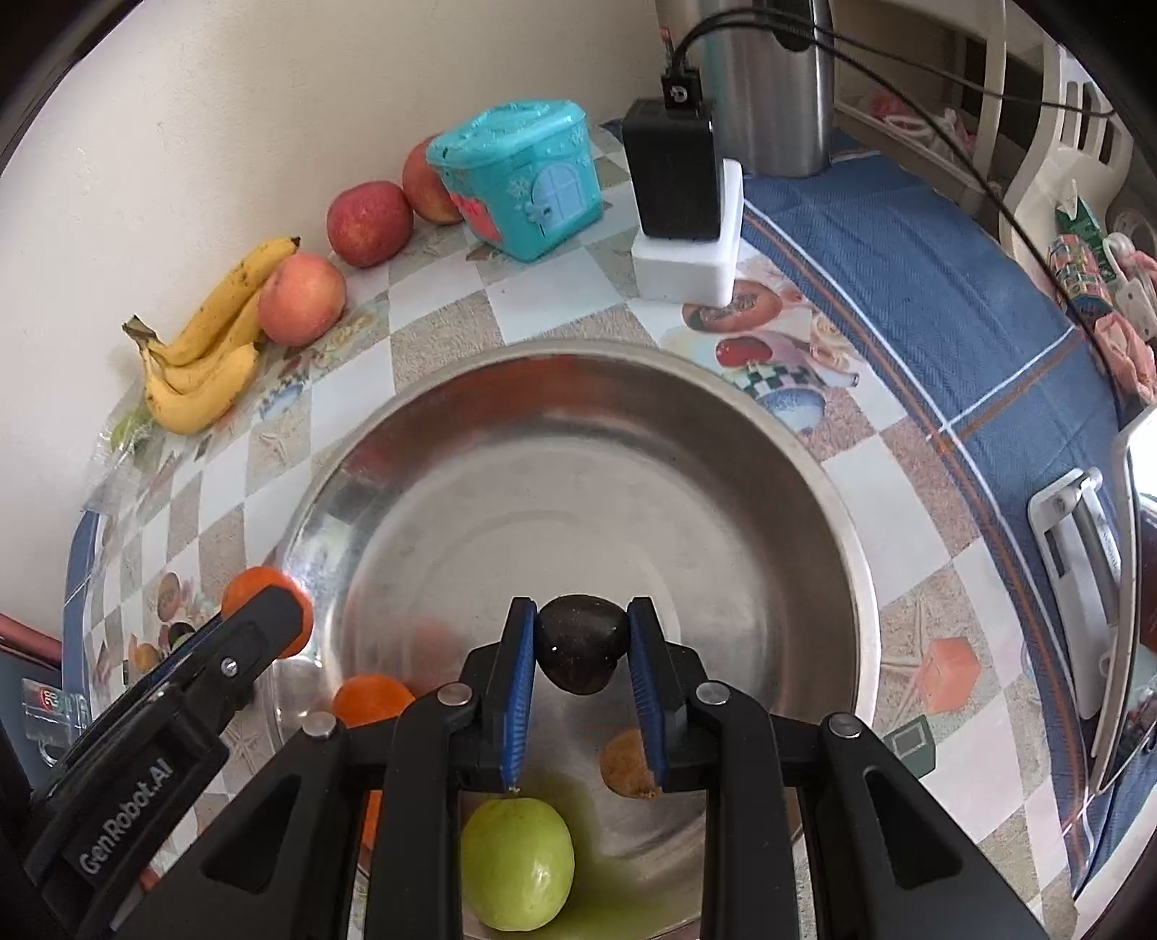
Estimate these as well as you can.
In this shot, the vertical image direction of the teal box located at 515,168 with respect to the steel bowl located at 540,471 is up.
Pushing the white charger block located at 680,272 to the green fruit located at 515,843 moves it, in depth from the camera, closer
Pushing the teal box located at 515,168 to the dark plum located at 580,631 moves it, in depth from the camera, closer
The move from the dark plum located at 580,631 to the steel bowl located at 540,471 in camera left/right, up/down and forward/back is 0.6 inches left, 1.8 inches up and 3.0 inches forward.
